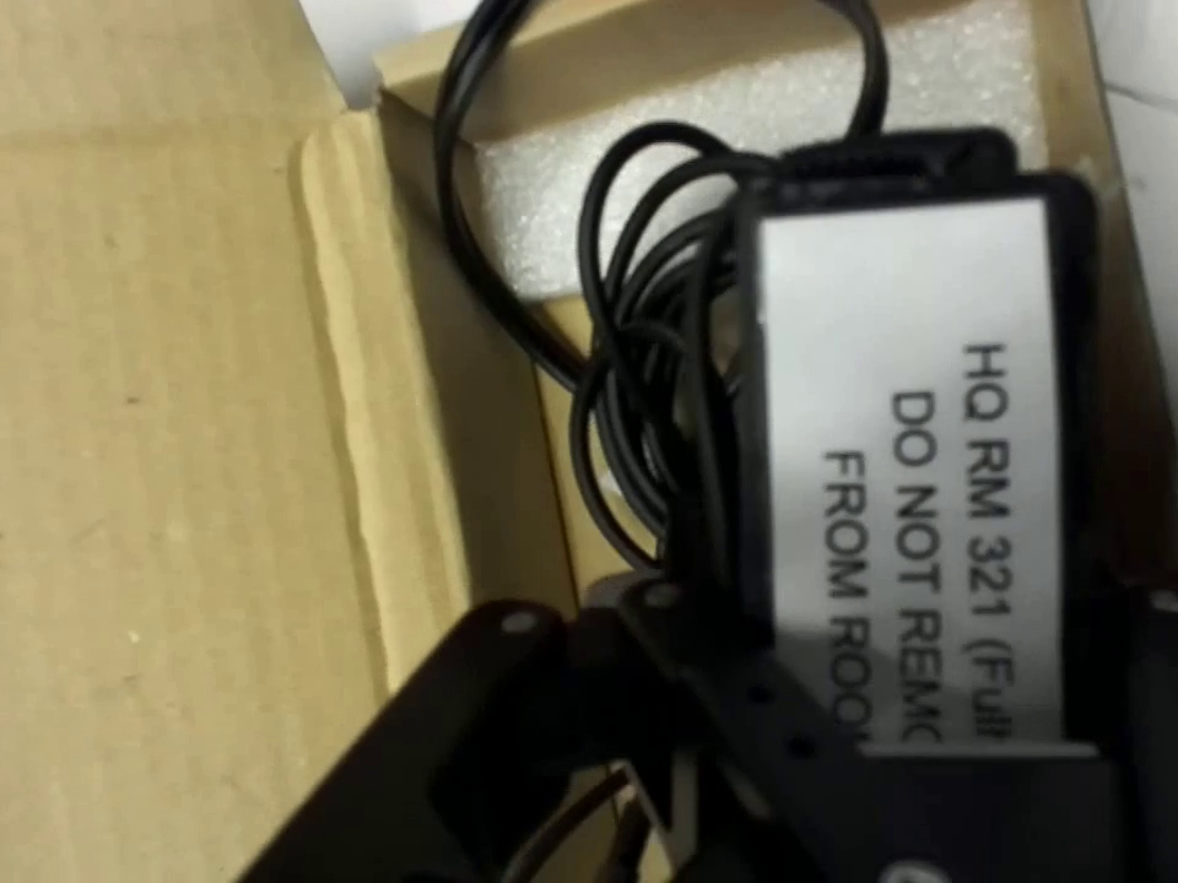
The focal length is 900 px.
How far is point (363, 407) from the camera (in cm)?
16.0
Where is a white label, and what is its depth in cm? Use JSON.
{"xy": [903, 290], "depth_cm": 11.2}
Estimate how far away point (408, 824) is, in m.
0.084
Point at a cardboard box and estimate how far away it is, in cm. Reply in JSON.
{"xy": [227, 424], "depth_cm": 15.4}
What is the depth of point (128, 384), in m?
0.150
